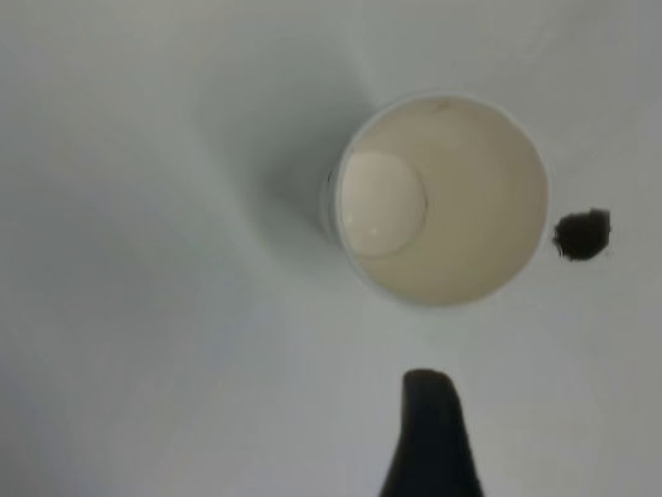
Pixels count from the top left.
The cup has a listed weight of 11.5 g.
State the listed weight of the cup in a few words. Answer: 11.5 g
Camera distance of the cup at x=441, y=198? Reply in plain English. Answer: Looking through the camera, the cup at x=441, y=198 is about 0.402 m away.
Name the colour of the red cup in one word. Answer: White
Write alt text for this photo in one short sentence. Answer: An empty white cup is seen from above on a pale surface with a dark mark beside it.
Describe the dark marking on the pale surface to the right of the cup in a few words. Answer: small black irregular blotch
